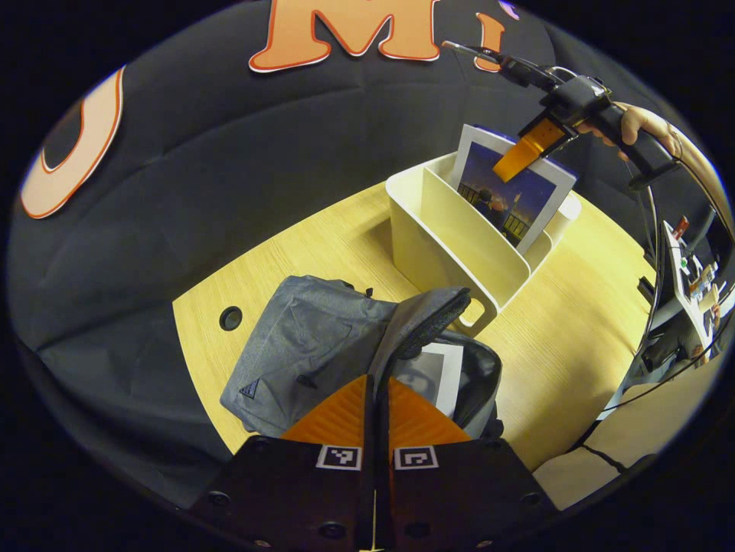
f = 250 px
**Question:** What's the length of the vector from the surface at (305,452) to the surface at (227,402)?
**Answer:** 36.8 cm

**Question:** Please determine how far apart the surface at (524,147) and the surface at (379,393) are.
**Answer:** 31.3 cm

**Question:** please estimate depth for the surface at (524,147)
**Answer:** 20.5 cm

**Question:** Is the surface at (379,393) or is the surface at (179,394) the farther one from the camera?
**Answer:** The surface at (179,394)

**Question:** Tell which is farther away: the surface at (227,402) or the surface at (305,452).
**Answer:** The surface at (227,402)

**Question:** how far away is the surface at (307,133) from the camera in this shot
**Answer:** 34.2 cm

